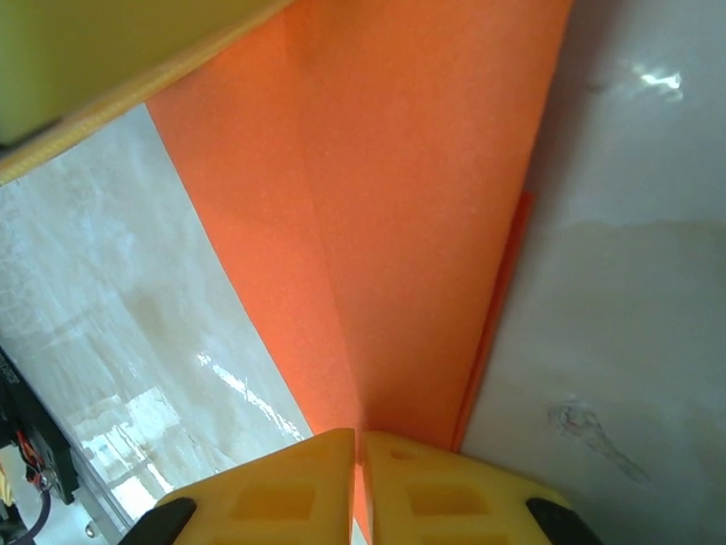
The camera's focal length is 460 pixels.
For the spot at pixel (272, 80) versus the spot at pixel (110, 301), closer to the camera is the spot at pixel (272, 80).
When the spot at pixel (471, 438) and the spot at pixel (139, 266) are compared by distance to the camera, the closer is the spot at pixel (471, 438).
Of the two, the spot at pixel (80, 307) and the spot at pixel (454, 402), the one nearest the camera is the spot at pixel (454, 402).
The z-distance from the camera to the paper at (419, 224) is 7cm.
The straight-line distance between the spot at pixel (272, 80) and the paper at (419, 224) is 4cm.
The distance between the lens and the spot at pixel (387, 258) is 7cm.
The straight-line distance between the spot at pixel (387, 258) and the spot at pixel (80, 307) is 17cm.
